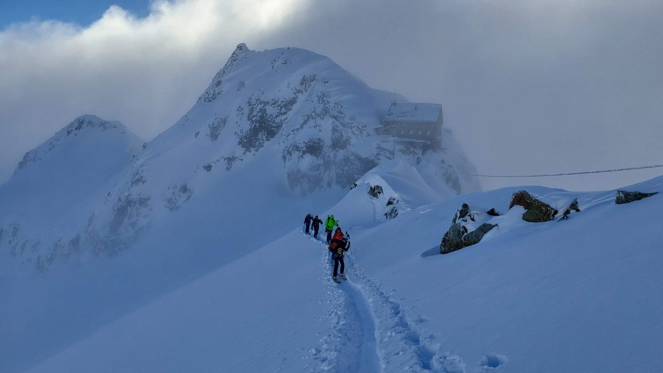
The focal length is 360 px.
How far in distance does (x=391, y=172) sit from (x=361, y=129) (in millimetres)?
37239

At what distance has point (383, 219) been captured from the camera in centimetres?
3151

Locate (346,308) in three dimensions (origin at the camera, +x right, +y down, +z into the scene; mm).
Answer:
(460, 3685, 10742)

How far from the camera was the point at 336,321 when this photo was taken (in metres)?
9.51

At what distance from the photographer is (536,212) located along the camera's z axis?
13.0 meters

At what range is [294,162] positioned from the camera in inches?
3117

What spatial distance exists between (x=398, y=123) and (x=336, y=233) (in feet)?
215

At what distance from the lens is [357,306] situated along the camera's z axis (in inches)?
436

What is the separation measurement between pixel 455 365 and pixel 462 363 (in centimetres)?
14

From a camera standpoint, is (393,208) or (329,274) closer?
(329,274)

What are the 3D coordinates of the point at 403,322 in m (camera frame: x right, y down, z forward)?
(1.73, 3.27, 8.53)

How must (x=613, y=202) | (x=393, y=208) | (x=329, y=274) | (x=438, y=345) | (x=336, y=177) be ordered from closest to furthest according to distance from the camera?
(x=438, y=345)
(x=613, y=202)
(x=329, y=274)
(x=393, y=208)
(x=336, y=177)

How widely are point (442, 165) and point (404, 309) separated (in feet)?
228

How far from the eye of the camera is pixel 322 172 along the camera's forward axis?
75.6 meters

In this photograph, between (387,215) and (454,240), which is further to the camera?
(387,215)

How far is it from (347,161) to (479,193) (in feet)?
172

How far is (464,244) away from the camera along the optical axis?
558 inches

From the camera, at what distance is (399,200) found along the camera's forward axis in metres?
32.2

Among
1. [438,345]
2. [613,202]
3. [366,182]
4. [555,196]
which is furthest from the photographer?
[366,182]

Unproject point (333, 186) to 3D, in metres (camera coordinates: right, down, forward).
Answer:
(0.33, 0.09, 74.14)

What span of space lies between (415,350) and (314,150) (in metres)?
72.6

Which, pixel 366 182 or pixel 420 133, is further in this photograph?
pixel 420 133

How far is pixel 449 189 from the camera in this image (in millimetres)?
71256
